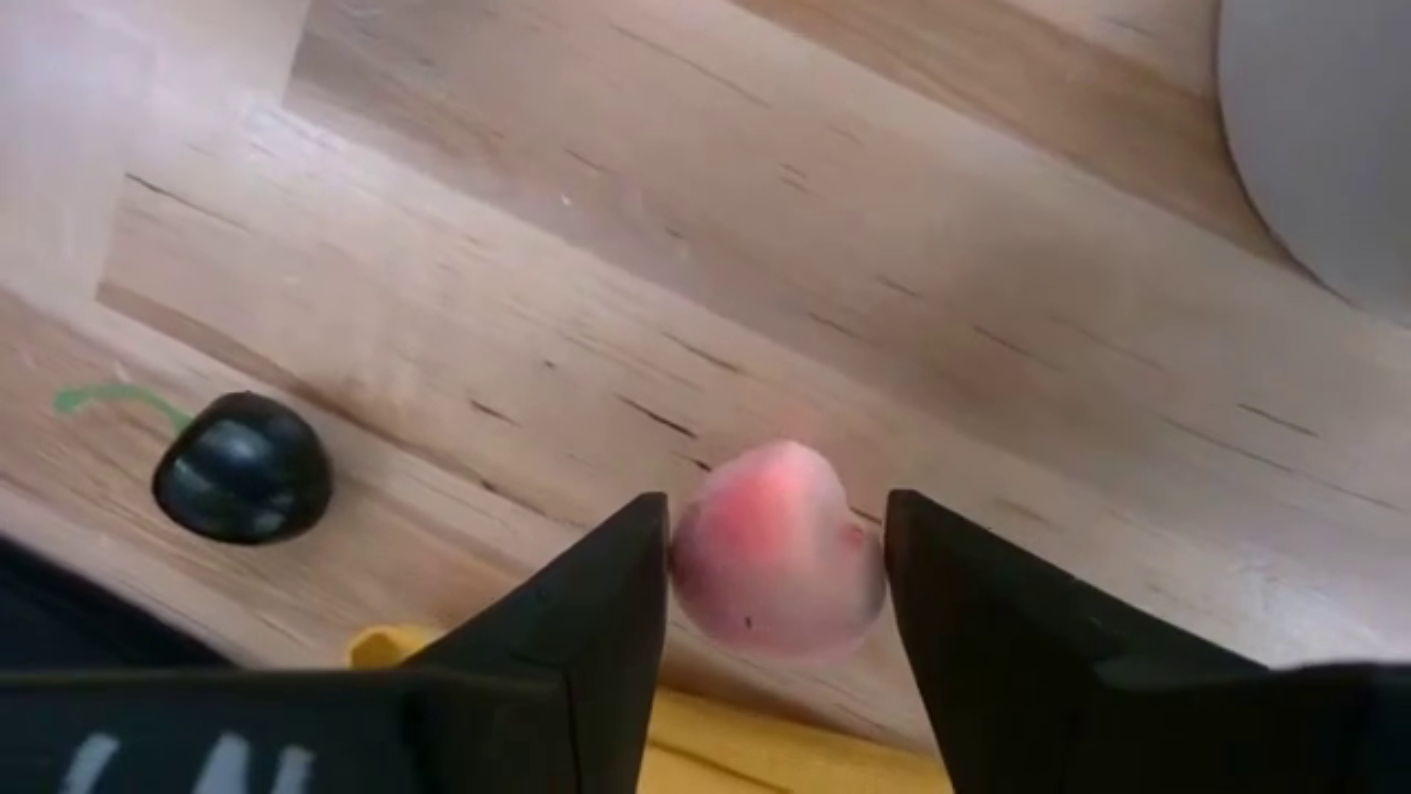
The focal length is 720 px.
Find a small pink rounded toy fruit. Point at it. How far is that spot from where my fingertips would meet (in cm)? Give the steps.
Where the fingertips would meet: pixel (787, 521), depth ≈ 10.9 cm
Small pink rounded toy fruit: pixel (777, 559), depth ≈ 9.6 cm
Forward = object depth − fingertip depth = 9.6 − 10.9 = -1.3 cm
Right of the fingertips ≈ -0.3 cm
Down from the fingertips ≈ 0.3 cm
Total distance = √(forward² + right² + down²) = √((-1.3)² + (-0.3)² + 0.3²) = 1.4 cm
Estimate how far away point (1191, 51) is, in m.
0.105
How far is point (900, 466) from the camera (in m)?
0.121
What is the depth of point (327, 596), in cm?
13.5
